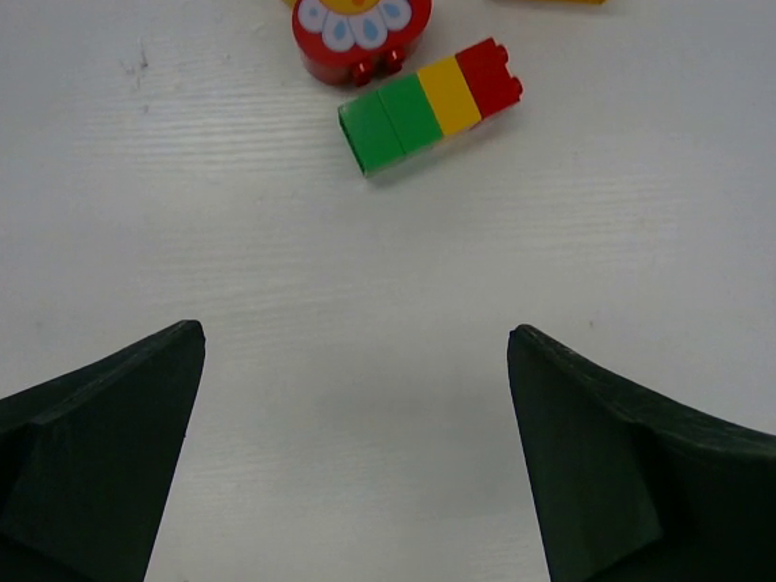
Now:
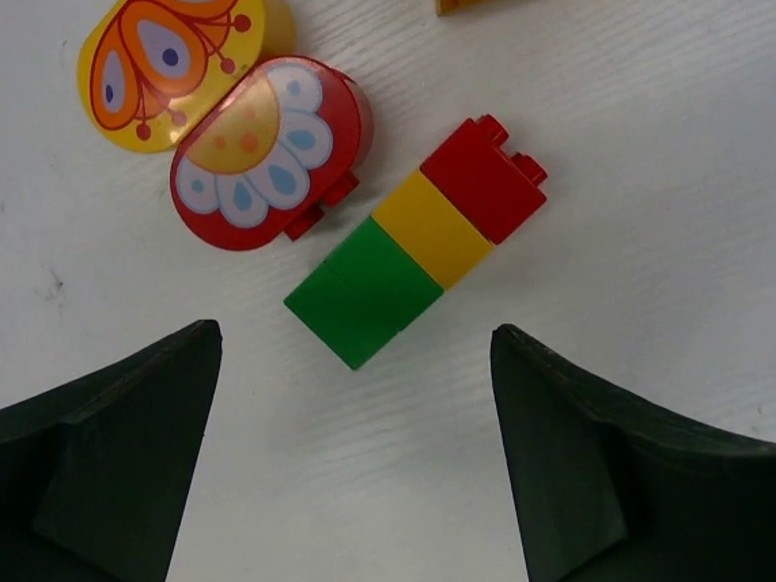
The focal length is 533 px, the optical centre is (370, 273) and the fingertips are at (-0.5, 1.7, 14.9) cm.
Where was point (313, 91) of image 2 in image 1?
out of view
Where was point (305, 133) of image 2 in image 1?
[395, 7]
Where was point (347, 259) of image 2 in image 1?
[391, 93]
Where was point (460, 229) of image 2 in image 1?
[466, 100]
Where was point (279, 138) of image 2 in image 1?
[378, 3]
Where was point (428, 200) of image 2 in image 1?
[453, 75]
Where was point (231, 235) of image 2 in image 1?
[322, 53]
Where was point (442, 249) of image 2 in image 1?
[451, 108]
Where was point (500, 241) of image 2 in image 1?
[486, 116]
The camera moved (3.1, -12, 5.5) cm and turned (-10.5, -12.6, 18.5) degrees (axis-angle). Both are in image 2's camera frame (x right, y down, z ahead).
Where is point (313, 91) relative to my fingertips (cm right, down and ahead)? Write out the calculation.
Same point in image 1: out of view, so can't triangulate
Estimated depth ≈ 14.1 cm
Right of the camera = (x - centre x) · depth / focal length = (313 - 370) · 14.1 / 533 = -1.5 cm
Down from the camera = (y - centre y) · depth / focal length = (91 - 273) · 14.1 / 533 = -4.8 cm
Offset = (right, down, depth) - fingertips = (-1.5, -4.8, 14.1) - (-0.5, 1.7, 14.9) = (-1.0, -6.5, -0.8) cm
Between the fingers? no
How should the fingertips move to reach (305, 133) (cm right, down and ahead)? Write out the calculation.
Same point in image 1: (395, 7)
Lens distortion: small
Corrected for the turn = (395, 7) rotated by (10.5, 12.6, -18.5) degrees = (407, -147)
Shift in y = -147 - 133 = -280 px
Pixels from centre = -147 - 273 = -420 px
Depth = (focal length · move down - pixels from centre · move ahead) / shift = (533 · (-12) - (-420) · 5.5) / (-280) = (-6396 - (-2310)) / (-280) = -4086 / (-280) = 14.6 cm
Right of the camera = (x - centre x) · depth / focal length = (305 - 370) · 14.6 / 533 = -1.8 cm
Down from the camera = (y - centre y) · depth / focal length = (133 - 273) · 14.6 / 533 = -3.8 cm
Offset = (right, down, depth) - fingertips = (-1.8, -3.8, 14.6) - (-0.5, 1.7, 14.9) = (-1.3, -5.5, -0.3) cm
Between the fingers? no
